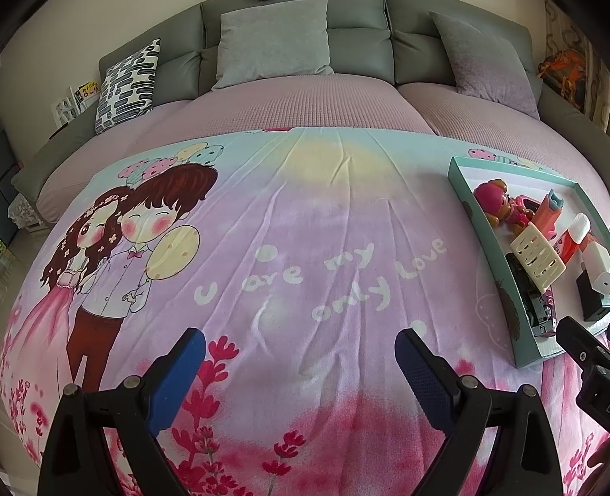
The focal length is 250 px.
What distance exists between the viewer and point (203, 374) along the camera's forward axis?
0.461ft

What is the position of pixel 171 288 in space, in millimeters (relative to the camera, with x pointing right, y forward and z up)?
(-117, 190, -34)

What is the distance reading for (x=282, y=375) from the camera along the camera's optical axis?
0.460ft

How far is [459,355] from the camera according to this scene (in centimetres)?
13.2

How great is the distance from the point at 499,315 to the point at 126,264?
35.8 centimetres

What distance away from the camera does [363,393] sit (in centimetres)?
12.8

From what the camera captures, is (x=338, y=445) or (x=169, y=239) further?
(x=169, y=239)

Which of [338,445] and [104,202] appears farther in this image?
[104,202]

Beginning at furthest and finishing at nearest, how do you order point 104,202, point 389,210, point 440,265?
point 104,202 → point 389,210 → point 440,265

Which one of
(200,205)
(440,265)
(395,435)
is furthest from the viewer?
(200,205)

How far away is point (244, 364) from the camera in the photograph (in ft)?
0.478

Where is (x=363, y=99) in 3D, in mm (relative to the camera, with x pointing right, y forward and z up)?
(132, 462, 331)

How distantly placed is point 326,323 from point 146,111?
1085 millimetres

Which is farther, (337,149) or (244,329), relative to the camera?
(337,149)

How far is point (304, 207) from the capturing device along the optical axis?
23.4 centimetres

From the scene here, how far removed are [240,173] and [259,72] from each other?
1.952 feet

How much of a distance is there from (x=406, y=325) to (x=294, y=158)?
0.231 m

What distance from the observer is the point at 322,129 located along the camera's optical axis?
1.145 ft

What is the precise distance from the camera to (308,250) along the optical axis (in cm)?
20.3

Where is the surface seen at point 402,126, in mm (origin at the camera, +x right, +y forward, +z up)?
(183, 393, 230)

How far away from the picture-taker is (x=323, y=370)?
141 mm

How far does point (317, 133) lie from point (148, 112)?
857 millimetres

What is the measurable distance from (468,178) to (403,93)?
2.038 feet
